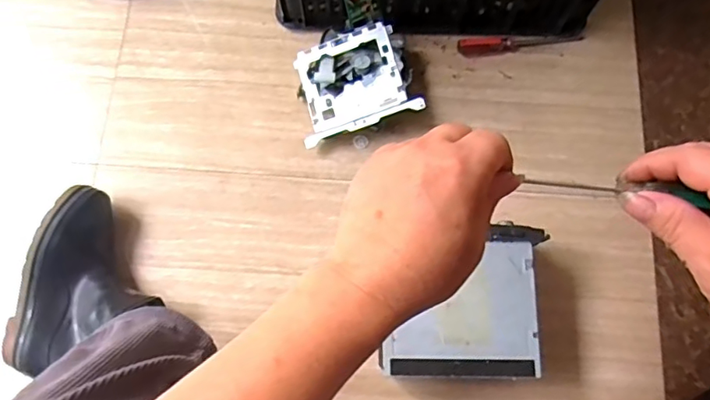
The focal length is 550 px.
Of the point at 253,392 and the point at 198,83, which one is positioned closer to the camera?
the point at 253,392

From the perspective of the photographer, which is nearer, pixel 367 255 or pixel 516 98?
pixel 367 255

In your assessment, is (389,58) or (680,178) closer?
(680,178)

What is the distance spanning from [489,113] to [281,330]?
64.7cm

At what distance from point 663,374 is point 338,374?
0.655m

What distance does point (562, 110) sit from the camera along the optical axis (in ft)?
2.744

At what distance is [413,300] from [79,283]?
1.916 feet

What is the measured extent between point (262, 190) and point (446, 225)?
549 mm

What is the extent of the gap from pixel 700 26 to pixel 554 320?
51.1 cm

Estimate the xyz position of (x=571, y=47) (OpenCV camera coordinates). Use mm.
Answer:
(334, -235, 854)

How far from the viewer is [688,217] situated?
11.55 inches

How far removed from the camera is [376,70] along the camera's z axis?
2.624 ft

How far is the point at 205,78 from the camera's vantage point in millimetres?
850

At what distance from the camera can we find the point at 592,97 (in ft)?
2.755

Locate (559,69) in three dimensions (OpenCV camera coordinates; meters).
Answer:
(0.314, -0.201, 0.851)

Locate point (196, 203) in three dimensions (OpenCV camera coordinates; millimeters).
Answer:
(-228, 6, 791)

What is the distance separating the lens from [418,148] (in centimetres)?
28.8

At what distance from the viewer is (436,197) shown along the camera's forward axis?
273 mm

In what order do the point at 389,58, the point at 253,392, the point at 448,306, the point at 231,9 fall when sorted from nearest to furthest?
the point at 253,392
the point at 448,306
the point at 389,58
the point at 231,9

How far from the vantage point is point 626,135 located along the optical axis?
0.824m

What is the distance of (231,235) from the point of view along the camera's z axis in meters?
0.777

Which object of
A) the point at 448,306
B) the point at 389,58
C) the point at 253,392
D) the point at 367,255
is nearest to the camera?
the point at 253,392

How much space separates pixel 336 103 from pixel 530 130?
29.3cm
